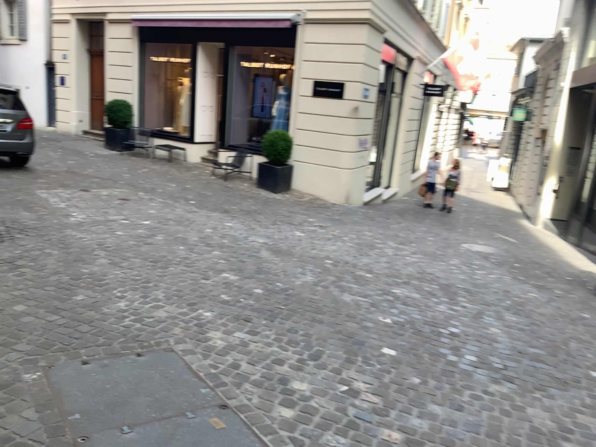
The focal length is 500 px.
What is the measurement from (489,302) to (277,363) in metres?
2.82

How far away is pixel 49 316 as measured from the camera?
3.22 meters

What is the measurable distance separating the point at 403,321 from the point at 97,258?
2.81 metres

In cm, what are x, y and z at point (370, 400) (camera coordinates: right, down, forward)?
(41, 95, 266)

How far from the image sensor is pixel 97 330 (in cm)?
312

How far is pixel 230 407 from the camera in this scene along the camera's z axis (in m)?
2.43

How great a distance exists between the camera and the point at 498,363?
339cm

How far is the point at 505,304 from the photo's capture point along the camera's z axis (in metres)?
4.92

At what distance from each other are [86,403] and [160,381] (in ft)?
1.29

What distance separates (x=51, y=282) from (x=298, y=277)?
7.14ft

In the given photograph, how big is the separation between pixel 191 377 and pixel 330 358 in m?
0.90

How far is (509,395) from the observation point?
2920mm

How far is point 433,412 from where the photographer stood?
2.62 m

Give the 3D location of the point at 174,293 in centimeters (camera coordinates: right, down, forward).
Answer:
(-94, 55, 395)

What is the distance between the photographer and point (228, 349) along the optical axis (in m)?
3.08

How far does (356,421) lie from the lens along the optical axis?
2438 millimetres

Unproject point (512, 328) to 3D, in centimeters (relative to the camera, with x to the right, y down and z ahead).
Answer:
(186, 89, 422)
